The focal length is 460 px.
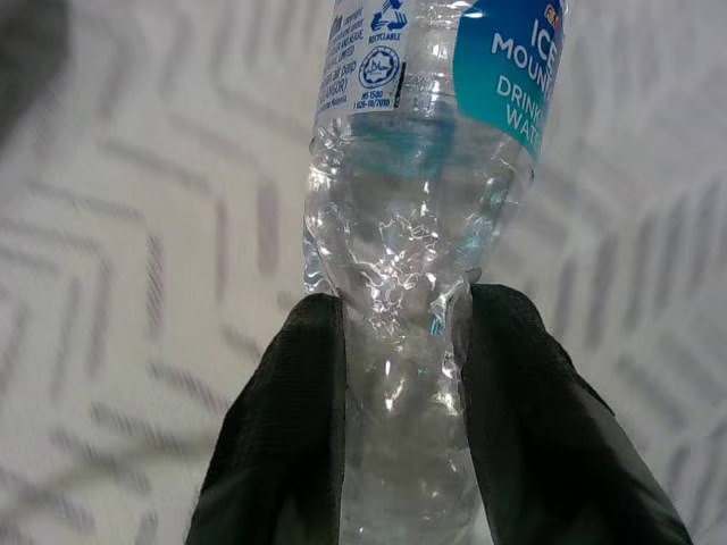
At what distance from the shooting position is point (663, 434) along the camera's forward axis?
15.2cm

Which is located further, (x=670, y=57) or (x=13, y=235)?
(x=670, y=57)

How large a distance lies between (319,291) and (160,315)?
6.3 cm

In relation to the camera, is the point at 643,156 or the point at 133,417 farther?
the point at 643,156

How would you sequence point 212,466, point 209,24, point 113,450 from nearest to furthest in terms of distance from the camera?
point 212,466, point 113,450, point 209,24

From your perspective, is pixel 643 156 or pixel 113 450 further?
pixel 643 156

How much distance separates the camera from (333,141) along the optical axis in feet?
0.330

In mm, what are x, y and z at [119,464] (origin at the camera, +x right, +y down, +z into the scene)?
(-70, 55, 130)

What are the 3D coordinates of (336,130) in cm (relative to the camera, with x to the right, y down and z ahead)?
(-0.6, -3.1, 9.9)

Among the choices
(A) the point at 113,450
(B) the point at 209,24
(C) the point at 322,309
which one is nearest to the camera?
(C) the point at 322,309

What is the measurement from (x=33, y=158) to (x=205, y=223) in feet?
0.186

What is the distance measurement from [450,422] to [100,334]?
10.6cm

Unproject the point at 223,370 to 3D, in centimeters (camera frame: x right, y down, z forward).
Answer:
(-4.3, 3.0, 13.8)

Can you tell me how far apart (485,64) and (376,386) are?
6.7 cm

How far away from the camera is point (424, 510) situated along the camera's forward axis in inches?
3.84

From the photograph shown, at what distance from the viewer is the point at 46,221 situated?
140 mm

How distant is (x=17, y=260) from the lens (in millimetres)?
136

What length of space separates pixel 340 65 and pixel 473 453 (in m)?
0.083

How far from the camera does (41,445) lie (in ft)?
0.421

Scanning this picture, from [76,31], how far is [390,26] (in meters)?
0.122

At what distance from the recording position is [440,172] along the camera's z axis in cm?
9.3

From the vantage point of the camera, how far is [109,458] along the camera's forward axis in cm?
13.0

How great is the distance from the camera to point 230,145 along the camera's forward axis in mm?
151
